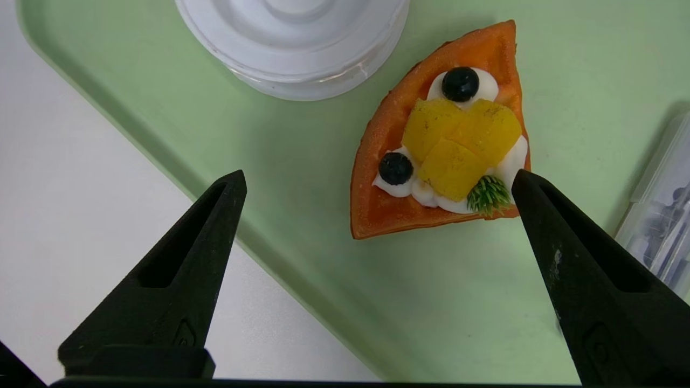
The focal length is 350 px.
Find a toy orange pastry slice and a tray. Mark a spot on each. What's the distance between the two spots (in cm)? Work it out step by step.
Toy orange pastry slice: pixel (442, 157), depth ≈ 12.4 cm
Tray: pixel (429, 298), depth ≈ 18.1 cm
Offset in the image plane ≈ 6.7 cm
Depth offset = 18.1 - 12.4 = 5.7 cm
Distance = √(offset in the image plane² + depth offset²) = √(6.7² + 5.7²) = 8.8 cm
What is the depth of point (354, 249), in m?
0.182
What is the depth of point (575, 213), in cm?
9.2
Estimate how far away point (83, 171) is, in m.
0.189
